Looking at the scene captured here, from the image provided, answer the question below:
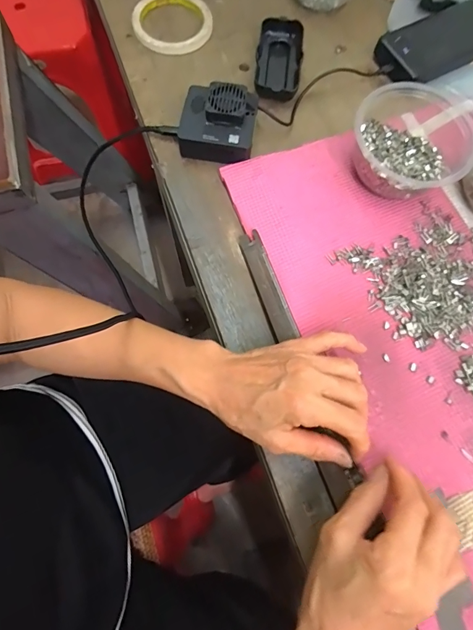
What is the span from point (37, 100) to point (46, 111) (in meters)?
0.04

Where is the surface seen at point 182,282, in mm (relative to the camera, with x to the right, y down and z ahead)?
(-152, -95, 1060)

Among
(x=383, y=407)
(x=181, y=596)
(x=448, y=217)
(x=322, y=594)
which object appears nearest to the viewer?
(x=322, y=594)

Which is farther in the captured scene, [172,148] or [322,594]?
[172,148]

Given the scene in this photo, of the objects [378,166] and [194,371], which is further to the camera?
[378,166]

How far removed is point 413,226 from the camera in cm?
38.5

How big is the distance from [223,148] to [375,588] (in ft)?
1.22

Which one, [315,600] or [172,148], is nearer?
[315,600]

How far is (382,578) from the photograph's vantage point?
0.24m

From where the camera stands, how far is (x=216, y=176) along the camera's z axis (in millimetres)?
397

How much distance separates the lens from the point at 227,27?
436 mm

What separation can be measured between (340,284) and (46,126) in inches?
25.75

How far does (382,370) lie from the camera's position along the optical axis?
13.86 inches

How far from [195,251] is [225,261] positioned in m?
0.03

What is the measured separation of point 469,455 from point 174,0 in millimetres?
595

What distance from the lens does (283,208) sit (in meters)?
0.38

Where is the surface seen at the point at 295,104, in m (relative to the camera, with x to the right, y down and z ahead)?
(0.070, -0.249, 0.424)

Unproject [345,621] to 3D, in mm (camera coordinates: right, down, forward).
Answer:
(65, 181, 249)

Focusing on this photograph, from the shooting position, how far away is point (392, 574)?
0.24 metres

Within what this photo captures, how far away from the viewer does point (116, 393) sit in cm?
55.5

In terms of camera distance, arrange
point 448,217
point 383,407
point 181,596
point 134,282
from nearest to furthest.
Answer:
point 383,407
point 448,217
point 181,596
point 134,282

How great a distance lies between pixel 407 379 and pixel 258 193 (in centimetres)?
22.8

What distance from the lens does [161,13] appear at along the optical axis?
1.454 ft
